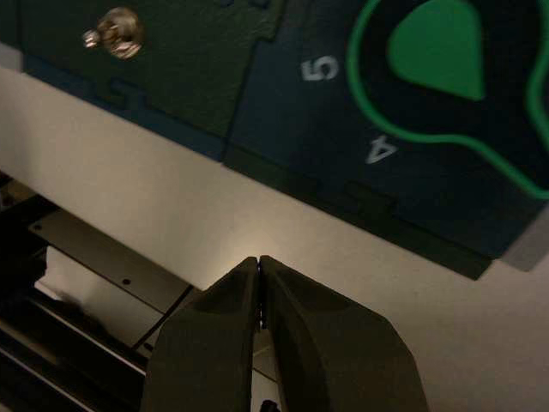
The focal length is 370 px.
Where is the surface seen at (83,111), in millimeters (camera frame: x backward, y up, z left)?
(-252, 69, 139)

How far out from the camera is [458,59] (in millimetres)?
88

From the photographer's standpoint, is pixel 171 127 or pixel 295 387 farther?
pixel 171 127

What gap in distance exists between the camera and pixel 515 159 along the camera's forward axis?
0.09 metres

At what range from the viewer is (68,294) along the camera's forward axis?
47.1 cm

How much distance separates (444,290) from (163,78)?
20.1 centimetres

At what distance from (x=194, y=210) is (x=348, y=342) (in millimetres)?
200

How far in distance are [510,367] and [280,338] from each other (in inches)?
8.03

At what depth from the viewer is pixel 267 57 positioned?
0.383 feet

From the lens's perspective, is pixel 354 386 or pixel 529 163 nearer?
pixel 354 386

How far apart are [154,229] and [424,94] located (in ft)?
0.76

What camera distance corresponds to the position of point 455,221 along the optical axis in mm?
123

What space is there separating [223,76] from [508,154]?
8.5 cm

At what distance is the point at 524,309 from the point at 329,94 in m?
0.19

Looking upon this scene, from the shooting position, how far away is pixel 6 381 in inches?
11.14

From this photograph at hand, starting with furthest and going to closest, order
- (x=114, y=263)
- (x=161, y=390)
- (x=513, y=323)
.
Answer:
(x=114, y=263) > (x=513, y=323) > (x=161, y=390)

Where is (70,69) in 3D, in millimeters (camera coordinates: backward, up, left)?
(-140, 55, 83)

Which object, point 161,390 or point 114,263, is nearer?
point 161,390

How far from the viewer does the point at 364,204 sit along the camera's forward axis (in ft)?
0.42

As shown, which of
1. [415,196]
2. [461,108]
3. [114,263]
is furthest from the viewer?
[114,263]

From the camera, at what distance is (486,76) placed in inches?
3.48

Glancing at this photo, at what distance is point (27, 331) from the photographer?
318mm

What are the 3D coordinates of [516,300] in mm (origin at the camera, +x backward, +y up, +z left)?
(-222, -54, -137)
